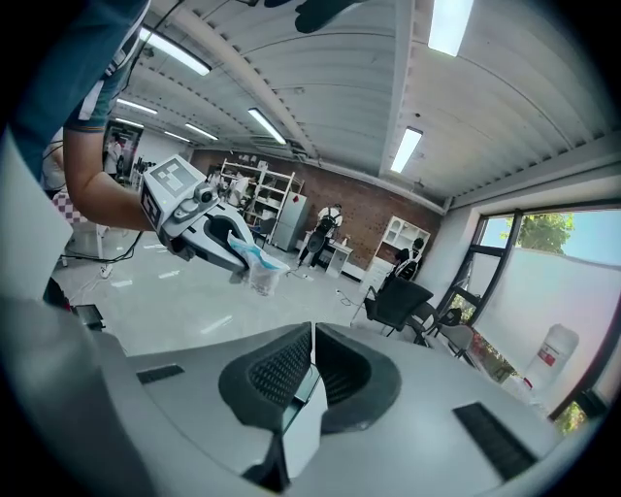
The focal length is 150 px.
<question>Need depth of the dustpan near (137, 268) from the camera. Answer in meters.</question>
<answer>No dustpan in view</answer>
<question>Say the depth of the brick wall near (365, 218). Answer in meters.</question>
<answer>3.94 m</answer>
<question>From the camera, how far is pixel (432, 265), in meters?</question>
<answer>3.15 m</answer>
